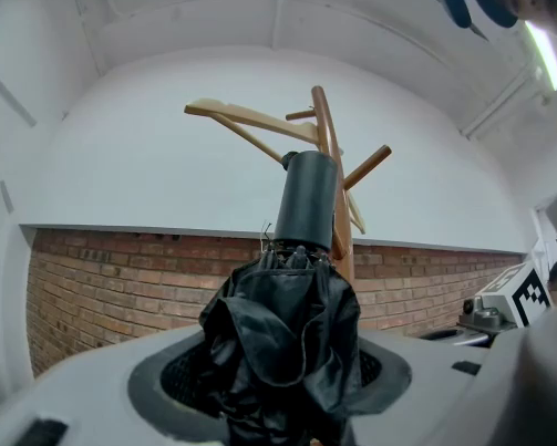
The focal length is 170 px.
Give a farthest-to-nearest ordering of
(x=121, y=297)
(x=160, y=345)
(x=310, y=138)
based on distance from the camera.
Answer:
(x=121, y=297), (x=310, y=138), (x=160, y=345)

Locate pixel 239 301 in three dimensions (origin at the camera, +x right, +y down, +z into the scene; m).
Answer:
(-0.017, 0.034, 0.067)

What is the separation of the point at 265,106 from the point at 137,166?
65.9cm

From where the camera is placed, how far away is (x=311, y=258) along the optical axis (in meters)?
0.088

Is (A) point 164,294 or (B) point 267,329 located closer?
(B) point 267,329

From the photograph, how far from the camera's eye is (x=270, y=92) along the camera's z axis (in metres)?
0.833

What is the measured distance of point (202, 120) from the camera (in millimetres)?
686

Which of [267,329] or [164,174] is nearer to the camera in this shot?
[267,329]

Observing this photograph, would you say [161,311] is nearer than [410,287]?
Yes

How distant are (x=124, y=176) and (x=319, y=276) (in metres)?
0.837

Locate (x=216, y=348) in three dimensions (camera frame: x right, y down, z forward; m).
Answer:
(-0.029, 0.058, 0.062)

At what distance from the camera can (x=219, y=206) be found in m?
0.540

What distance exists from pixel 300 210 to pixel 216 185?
0.538 m

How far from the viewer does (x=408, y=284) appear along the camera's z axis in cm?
68.0

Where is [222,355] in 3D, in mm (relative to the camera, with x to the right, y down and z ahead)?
(-25, 58, 58)

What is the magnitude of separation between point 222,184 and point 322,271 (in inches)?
22.24

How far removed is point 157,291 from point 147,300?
0.060 meters

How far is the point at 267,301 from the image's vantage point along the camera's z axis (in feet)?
0.225

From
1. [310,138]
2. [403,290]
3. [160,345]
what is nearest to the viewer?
[160,345]

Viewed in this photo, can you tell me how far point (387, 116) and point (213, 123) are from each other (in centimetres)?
104.1

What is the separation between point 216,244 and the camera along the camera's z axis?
0.629 meters

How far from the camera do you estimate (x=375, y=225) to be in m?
0.600

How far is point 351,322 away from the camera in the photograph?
0.221 ft
